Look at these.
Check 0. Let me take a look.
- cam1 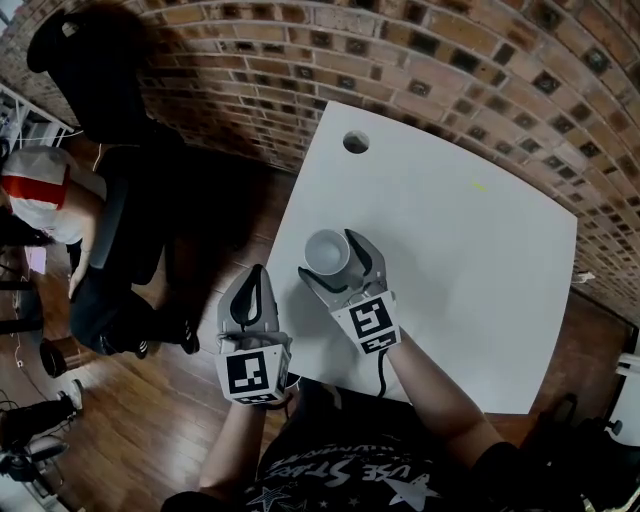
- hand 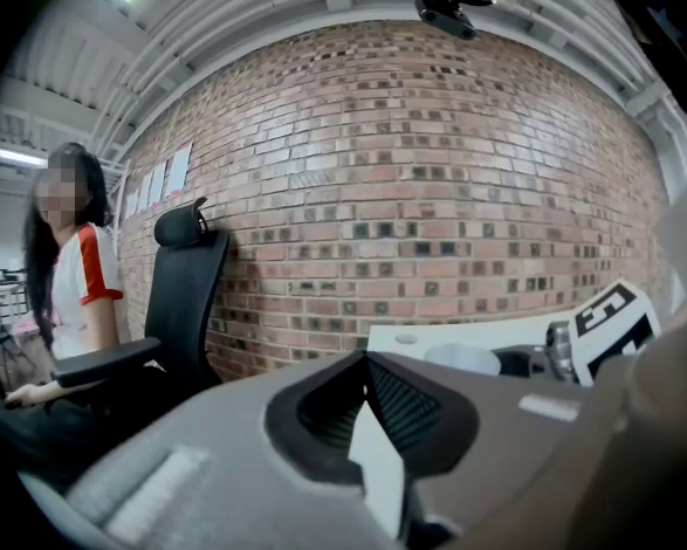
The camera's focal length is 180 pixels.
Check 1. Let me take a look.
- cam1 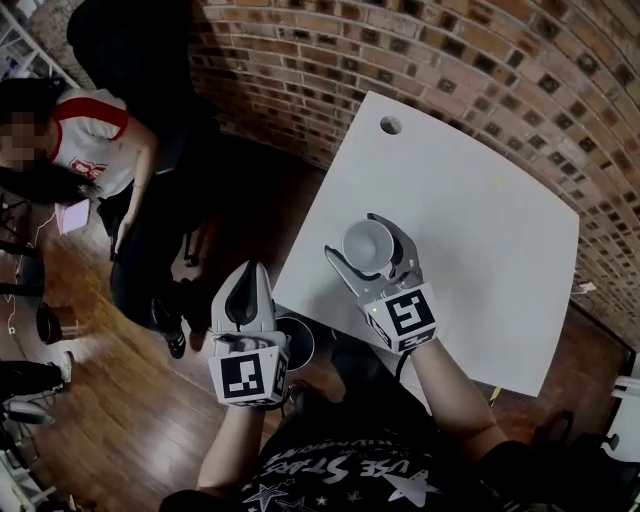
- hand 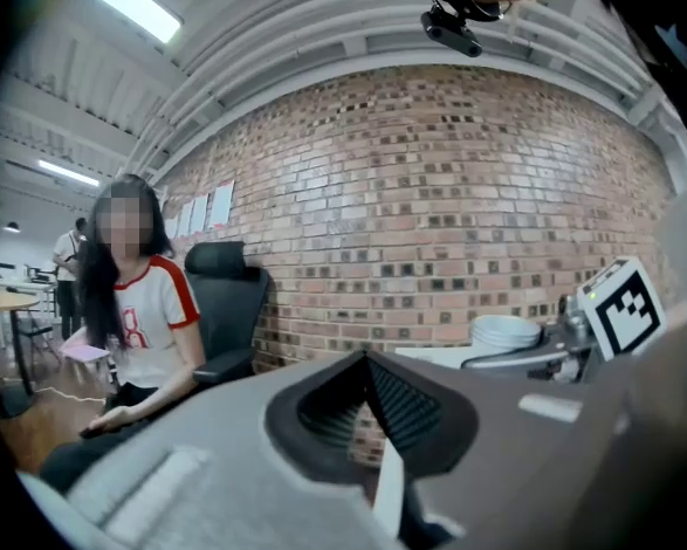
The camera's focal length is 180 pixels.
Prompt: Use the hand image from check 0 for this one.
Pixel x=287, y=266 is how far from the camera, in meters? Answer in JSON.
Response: {"answer_m": 0.557}

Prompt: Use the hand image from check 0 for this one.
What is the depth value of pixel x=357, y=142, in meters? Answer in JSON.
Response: {"answer_m": 0.475}

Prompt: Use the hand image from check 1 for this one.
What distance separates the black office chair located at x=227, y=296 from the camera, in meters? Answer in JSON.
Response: {"answer_m": 0.688}

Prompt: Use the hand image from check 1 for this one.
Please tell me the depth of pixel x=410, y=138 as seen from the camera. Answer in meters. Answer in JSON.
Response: {"answer_m": 0.603}

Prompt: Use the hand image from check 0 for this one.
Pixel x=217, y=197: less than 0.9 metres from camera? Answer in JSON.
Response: {"answer": true}

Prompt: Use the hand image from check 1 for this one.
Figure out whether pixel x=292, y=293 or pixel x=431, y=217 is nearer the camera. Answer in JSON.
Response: {"answer": "pixel x=431, y=217"}

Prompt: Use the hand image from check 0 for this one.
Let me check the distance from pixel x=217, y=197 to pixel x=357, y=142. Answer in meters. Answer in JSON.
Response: {"answer_m": 0.595}

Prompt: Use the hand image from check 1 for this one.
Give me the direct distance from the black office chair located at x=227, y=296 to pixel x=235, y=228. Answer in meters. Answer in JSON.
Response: {"answer_m": 0.411}

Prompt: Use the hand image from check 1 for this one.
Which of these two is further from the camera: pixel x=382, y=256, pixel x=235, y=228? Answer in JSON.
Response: {"answer": "pixel x=235, y=228"}

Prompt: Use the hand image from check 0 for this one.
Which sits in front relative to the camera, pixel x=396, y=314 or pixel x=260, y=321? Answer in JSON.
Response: {"answer": "pixel x=396, y=314"}

